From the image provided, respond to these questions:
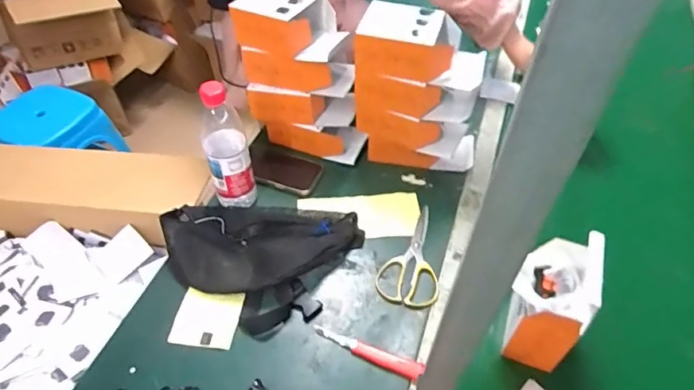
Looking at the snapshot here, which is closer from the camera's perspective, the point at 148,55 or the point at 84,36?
the point at 84,36

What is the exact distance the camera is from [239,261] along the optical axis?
0.669 m

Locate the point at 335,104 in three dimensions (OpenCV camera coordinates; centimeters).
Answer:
(-2.1, -16.7, 85.4)

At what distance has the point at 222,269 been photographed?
26.25 inches

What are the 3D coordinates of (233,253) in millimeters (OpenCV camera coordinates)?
(-166, 86, 676)

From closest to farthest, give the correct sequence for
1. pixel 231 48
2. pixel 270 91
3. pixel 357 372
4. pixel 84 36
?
pixel 357 372 < pixel 270 91 < pixel 231 48 < pixel 84 36

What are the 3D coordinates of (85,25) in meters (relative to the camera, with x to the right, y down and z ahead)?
(-0.911, -0.592, 1.608)

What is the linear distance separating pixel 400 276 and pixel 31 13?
1.552m

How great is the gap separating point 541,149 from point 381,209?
1.982ft

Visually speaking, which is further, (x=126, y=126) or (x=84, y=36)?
(x=126, y=126)

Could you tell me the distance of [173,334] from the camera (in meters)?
0.624

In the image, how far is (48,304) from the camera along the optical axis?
80.7cm

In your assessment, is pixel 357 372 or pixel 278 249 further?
pixel 278 249

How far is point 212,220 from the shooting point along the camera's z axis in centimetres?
72.8

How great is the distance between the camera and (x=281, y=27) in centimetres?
66.5

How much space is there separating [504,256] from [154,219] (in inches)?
30.23

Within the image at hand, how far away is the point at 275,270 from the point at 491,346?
0.310 meters

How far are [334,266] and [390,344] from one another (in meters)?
0.147

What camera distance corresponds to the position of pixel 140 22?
2.114m

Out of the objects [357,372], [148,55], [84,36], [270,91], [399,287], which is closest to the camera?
[357,372]

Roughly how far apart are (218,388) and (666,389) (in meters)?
0.590

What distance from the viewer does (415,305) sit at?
65.0cm

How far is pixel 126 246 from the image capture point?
885 mm
